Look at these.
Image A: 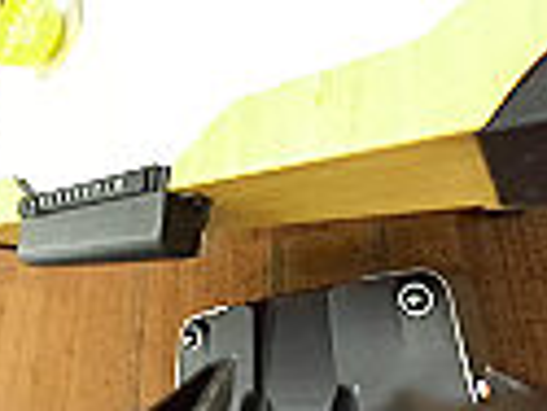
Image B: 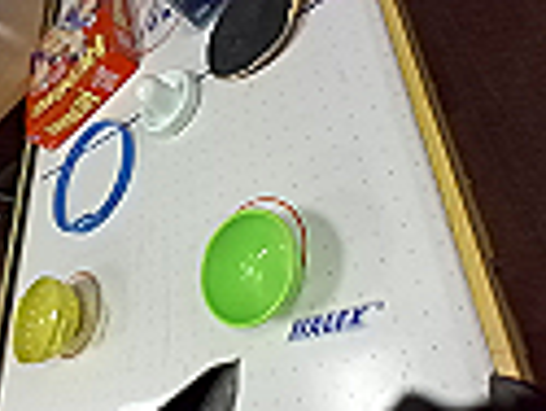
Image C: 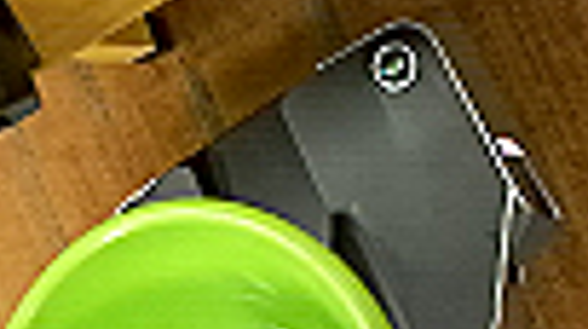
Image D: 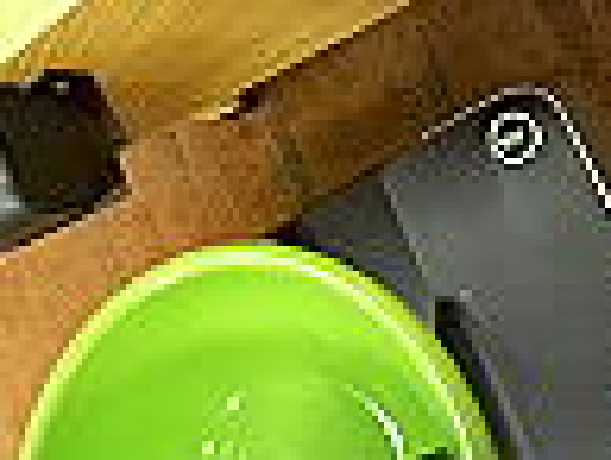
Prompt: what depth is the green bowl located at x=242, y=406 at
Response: The green bowl located at x=242, y=406 has a depth from the camera of 19.3 cm.

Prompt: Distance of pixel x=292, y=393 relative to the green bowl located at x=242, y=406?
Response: The straight-line distance between the green bowl located at x=242, y=406 and pixel x=292, y=393 is 1.7 cm.

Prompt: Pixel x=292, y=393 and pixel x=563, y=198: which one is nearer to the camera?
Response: Between pixel x=292, y=393 and pixel x=563, y=198, the lens is nearest to pixel x=292, y=393.

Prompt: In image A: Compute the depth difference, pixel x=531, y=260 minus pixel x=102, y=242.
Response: The camera's distance to pixel x=531, y=260 is greater than its distance to pixel x=102, y=242 by 45.4 cm.

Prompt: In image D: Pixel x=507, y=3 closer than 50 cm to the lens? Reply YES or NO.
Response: NO

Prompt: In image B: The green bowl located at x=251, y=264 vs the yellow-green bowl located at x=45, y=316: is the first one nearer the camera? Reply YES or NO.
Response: YES

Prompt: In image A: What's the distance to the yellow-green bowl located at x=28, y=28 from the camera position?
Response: The yellow-green bowl located at x=28, y=28 is at a depth of 52.2 cm.

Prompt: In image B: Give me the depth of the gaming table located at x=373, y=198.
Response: Along the camera's viewing axis, the gaming table located at x=373, y=198 is 35.9 cm out.

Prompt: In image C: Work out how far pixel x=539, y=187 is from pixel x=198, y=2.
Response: A string stretched from pixel x=539, y=187 to pixel x=198, y=2 would measure 74.7 cm.

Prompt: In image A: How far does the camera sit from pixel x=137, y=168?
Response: Looking through the camera, pixel x=137, y=168 is about 35.6 cm away.

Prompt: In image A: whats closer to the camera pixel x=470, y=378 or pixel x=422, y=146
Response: Of pixel x=470, y=378 and pixel x=422, y=146, nearest the camera position is pixel x=422, y=146.

